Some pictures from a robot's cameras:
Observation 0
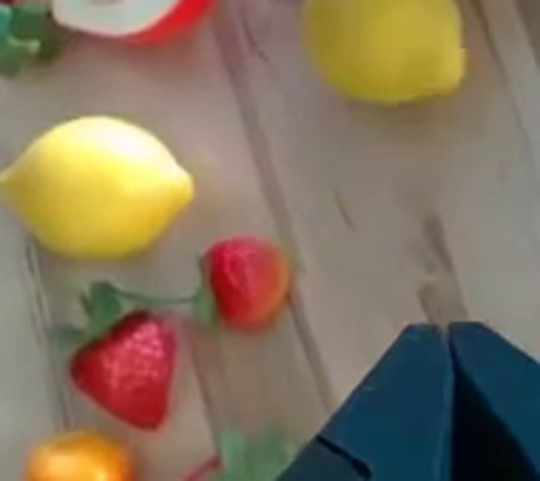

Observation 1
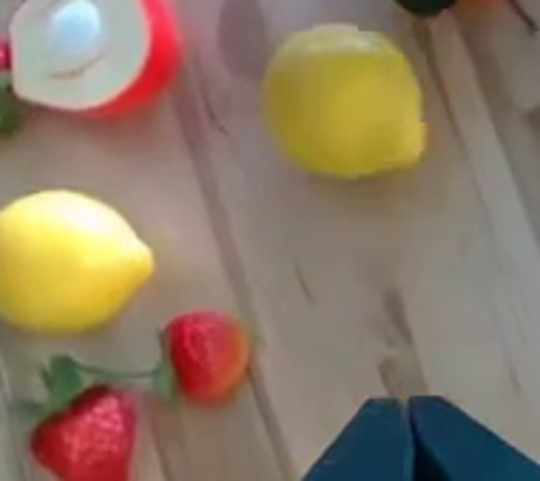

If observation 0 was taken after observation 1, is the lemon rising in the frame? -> yes
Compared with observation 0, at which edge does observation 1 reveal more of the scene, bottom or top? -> top
